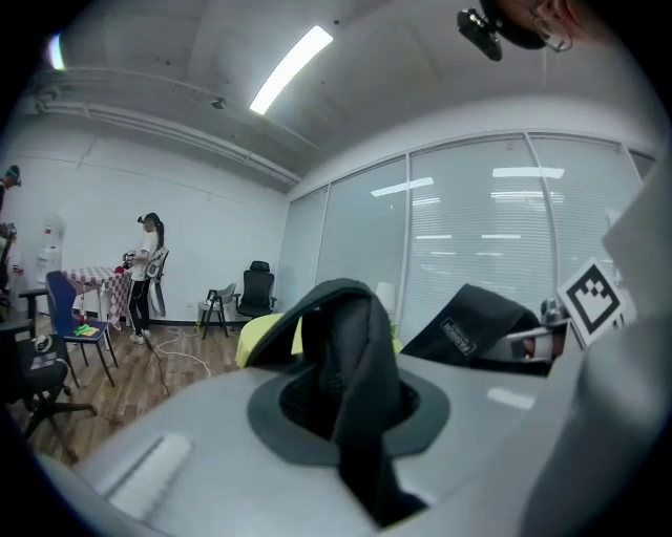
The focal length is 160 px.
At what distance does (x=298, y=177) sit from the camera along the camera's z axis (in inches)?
103.81

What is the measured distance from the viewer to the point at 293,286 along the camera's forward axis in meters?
2.303

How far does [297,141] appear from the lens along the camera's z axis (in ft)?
7.610

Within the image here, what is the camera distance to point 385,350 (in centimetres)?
7.8

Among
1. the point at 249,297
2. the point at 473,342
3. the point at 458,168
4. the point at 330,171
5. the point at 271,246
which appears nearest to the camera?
the point at 473,342

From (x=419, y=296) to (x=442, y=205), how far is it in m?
0.742

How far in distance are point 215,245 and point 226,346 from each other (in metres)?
1.584

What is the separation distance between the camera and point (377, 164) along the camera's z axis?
1.541 meters

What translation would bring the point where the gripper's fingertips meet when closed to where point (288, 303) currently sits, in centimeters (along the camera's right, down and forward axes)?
(-78.4, 49.6, 223.2)

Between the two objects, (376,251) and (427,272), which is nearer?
(427,272)

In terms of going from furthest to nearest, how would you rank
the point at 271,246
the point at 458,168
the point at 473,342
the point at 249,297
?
the point at 271,246 → the point at 249,297 → the point at 458,168 → the point at 473,342

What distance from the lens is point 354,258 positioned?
1.605 m

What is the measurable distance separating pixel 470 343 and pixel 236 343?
2.498 metres

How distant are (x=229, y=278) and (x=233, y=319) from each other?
2.363 feet

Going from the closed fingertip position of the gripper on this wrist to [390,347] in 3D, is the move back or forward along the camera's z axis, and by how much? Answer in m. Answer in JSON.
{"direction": "back", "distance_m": 0.030}

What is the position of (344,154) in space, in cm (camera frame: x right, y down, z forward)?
(8.9, -160.8, 195.4)

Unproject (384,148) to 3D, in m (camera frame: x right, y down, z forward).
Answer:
(0.520, -1.355, 1.496)

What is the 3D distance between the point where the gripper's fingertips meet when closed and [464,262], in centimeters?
118.8

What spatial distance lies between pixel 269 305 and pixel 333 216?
186.0 centimetres

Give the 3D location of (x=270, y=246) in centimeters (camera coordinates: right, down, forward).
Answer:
(-129.2, -40.2, 284.3)

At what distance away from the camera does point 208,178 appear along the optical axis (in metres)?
2.003

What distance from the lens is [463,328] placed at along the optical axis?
0.177m

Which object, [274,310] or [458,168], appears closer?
[458,168]

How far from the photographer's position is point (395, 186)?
4.526 feet

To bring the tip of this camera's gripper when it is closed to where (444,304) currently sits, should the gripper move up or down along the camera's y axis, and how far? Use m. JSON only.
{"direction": "down", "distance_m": 0.205}

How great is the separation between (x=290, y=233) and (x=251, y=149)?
68.70 inches

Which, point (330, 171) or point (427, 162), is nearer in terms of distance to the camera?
point (427, 162)
